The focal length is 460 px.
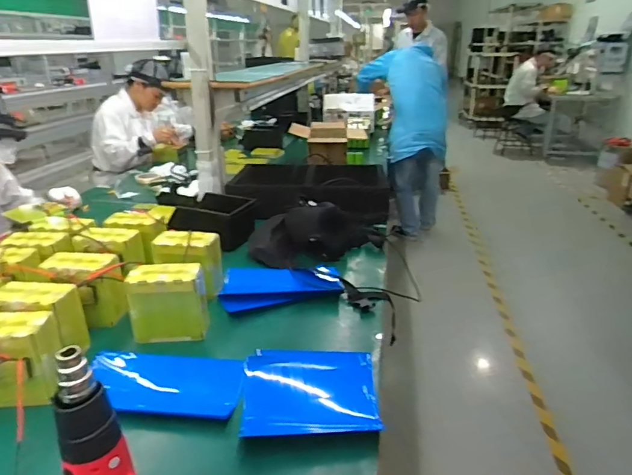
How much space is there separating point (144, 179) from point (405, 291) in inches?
49.98

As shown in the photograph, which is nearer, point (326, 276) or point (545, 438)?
point (326, 276)

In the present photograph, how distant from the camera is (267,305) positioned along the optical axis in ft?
3.525

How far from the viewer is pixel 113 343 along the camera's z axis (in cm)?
91.9

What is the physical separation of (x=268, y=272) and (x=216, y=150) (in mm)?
541

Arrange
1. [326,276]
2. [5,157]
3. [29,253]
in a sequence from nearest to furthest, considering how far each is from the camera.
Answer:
[29,253]
[326,276]
[5,157]

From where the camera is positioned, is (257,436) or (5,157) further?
(5,157)

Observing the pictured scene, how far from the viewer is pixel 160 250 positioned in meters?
1.042

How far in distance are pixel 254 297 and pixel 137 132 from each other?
60.39 inches

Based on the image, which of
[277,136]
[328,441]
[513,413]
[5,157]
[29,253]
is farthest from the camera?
[277,136]

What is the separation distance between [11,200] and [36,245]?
2.634 ft

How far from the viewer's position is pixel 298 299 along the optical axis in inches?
42.95

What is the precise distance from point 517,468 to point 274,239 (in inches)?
45.98

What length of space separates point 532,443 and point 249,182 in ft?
4.314

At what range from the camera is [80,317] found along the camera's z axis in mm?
868

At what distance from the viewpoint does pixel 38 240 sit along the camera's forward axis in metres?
1.071

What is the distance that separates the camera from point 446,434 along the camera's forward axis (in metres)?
1.761

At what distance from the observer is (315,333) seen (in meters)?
1.053

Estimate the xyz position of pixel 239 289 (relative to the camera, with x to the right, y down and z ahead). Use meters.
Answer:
(-0.188, 0.128, 1.121)

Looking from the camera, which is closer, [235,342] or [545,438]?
[235,342]

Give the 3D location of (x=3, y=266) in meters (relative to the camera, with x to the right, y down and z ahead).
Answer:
(-0.666, 0.061, 0.974)

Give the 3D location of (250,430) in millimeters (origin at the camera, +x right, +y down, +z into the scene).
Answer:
(-103, 304, 721)

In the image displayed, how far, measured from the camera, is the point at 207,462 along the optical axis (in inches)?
26.68
